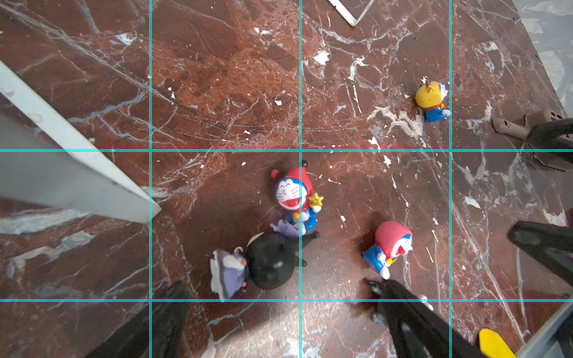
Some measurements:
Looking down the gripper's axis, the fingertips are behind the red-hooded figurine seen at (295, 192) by 2.4 in.
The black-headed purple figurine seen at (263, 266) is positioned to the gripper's left.
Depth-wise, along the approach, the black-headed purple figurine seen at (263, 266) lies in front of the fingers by 0.8 in.
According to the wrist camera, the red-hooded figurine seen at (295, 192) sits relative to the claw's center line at 0.6 in up.
